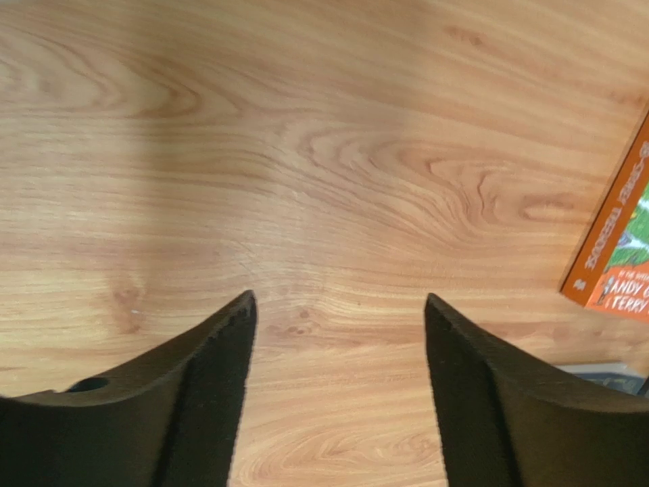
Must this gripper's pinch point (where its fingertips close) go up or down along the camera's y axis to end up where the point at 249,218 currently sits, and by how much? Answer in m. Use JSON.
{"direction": "up", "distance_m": 0.032}

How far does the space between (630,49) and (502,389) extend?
28.8 centimetres

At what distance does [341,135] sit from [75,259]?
0.135m

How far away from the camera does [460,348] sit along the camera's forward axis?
4.08 inches

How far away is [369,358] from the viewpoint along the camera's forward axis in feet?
0.918

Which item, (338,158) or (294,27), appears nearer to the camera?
(294,27)

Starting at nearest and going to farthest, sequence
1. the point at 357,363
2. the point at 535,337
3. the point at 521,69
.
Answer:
the point at 521,69
the point at 357,363
the point at 535,337

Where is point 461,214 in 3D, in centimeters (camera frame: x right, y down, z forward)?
(8.4, -1.8, 26.5)

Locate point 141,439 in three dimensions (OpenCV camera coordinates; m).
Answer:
(-0.028, 0.030, 0.067)

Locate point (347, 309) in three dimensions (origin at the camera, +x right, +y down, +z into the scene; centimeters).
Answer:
(1.4, 3.9, 26.0)

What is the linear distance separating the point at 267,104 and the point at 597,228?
0.251 metres

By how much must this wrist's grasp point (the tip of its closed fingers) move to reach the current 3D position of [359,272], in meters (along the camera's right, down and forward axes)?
(0.016, -0.004, 0.104)

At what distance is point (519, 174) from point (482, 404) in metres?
0.217

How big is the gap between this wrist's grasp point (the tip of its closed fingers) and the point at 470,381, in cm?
6.0

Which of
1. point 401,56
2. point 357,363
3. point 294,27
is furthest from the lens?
point 357,363

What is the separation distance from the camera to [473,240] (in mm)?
276

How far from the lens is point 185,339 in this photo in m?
0.103

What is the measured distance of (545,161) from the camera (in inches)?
10.81

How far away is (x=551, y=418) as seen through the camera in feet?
0.193

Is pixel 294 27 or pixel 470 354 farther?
pixel 294 27

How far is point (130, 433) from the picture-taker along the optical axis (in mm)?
63

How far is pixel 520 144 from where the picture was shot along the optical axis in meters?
0.262

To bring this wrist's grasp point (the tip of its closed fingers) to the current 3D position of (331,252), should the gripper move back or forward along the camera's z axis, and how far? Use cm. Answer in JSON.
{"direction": "forward", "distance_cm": 9.3}

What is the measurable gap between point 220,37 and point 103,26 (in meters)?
0.044

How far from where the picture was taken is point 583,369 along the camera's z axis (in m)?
0.374

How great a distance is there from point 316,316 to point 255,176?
0.089 meters

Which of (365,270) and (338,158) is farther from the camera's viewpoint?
(365,270)
